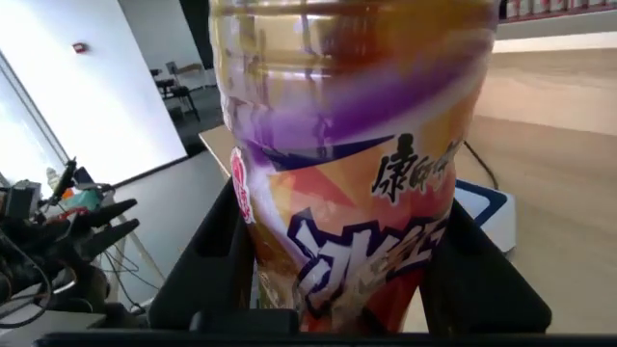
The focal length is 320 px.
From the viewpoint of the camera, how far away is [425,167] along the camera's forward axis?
0.214ft

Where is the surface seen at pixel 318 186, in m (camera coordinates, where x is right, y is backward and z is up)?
(0.002, -0.065, -0.003)

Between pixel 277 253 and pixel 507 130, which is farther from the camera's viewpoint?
pixel 507 130

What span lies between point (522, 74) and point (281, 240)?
657 millimetres

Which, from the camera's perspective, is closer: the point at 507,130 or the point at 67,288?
the point at 67,288

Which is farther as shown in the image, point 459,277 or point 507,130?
point 507,130

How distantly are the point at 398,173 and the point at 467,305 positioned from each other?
1.25 inches

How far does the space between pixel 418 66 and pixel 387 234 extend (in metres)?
0.04

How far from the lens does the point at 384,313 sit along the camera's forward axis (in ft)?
0.29

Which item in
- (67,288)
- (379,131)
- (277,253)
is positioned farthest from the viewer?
(67,288)

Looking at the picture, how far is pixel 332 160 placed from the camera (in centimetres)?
6.2

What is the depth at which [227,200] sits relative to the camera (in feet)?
0.32

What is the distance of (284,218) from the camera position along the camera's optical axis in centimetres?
7.1

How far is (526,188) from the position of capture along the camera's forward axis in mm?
417

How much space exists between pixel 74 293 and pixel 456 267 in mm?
476

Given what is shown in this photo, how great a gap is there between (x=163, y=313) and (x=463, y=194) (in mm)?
343

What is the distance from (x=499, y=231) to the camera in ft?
1.03

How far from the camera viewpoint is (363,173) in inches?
2.46

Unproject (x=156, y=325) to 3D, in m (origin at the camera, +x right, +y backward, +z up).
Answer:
(-0.031, -0.065, -0.031)

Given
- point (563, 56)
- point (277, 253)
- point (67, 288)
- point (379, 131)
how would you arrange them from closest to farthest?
point (379, 131)
point (277, 253)
point (67, 288)
point (563, 56)

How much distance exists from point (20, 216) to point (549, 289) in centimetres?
59.3

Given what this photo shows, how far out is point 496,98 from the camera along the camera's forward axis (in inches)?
24.94

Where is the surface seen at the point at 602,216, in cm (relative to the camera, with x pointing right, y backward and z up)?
(32.1, -34.5, -4.6)
